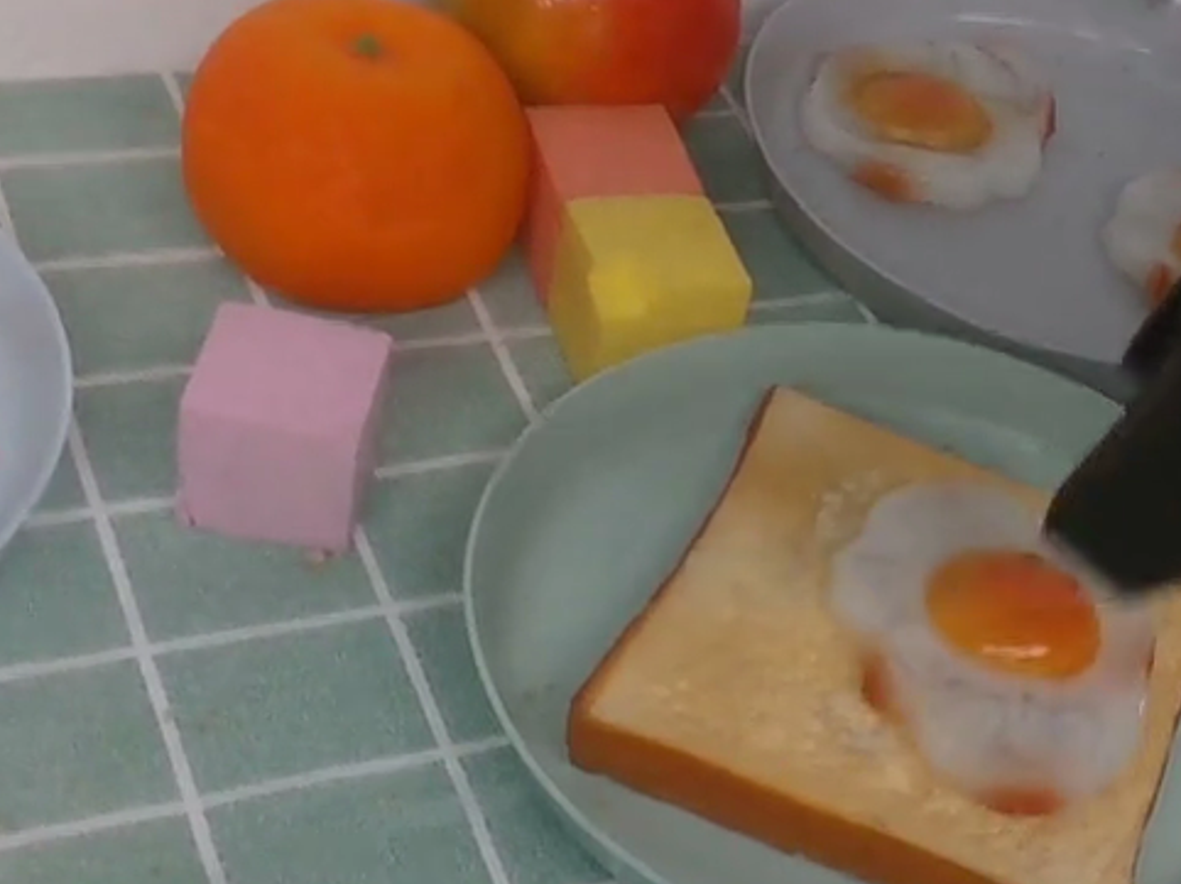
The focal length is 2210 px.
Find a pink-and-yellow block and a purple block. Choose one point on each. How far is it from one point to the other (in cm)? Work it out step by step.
Pink-and-yellow block: at (643, 280), depth ~ 49.8 cm
Purple block: at (282, 397), depth ~ 44.8 cm
Offset across the image ~ 7.4 cm
Depth offset = 49.8 - 44.8 = 5.0 cm
Total distance = sqrt(offset across the image**2 + depth offset**2) = sqrt(7.4**2 + 5.0**2) = 8.9 cm
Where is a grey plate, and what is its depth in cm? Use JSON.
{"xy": [991, 275], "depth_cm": 59.5}
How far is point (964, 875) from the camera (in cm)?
42.4
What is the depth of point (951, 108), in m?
0.621
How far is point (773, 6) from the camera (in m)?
0.645
